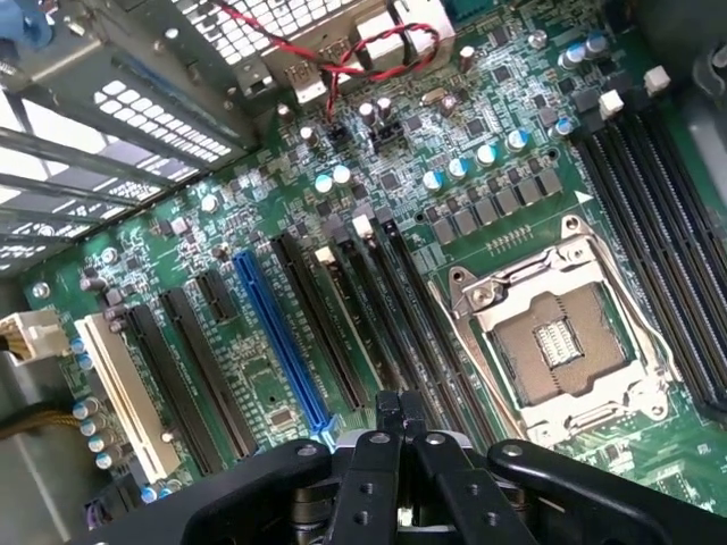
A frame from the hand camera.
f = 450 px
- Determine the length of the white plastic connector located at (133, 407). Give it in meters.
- Approximately 0.084 metres.
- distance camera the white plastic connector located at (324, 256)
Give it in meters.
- Approximately 0.193 metres.
